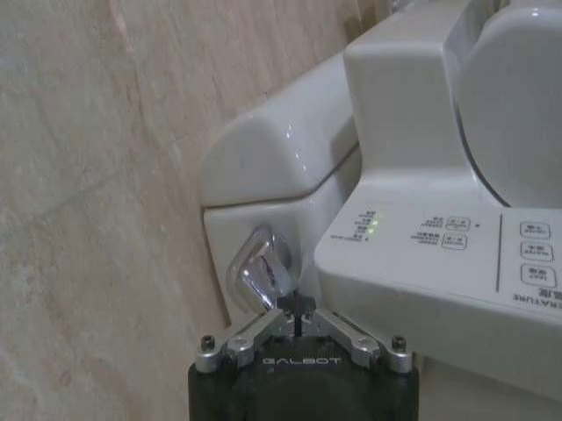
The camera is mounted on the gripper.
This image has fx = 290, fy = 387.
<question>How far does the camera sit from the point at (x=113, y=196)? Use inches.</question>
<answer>Approx. 9.8 in.</answer>
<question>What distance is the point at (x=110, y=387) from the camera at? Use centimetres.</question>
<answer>Approx. 23.1 cm.</answer>
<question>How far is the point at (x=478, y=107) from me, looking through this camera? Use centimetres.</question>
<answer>Approx. 18.5 cm.</answer>
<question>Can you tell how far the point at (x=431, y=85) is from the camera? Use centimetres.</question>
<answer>Approx. 19.4 cm.</answer>
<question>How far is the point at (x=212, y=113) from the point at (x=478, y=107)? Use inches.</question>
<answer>Approx. 10.4 in.</answer>
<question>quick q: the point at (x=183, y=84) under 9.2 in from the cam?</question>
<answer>No.</answer>
